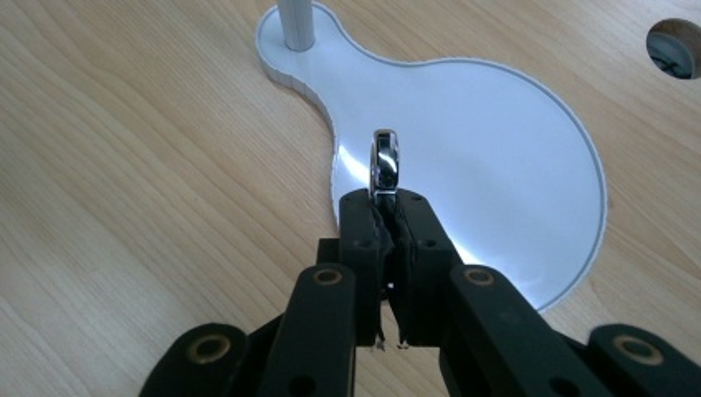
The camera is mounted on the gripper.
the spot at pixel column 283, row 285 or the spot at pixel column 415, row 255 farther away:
spot at pixel column 283, row 285
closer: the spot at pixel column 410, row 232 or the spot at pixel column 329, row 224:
spot at pixel column 410, row 232
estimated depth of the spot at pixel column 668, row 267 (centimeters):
22.4
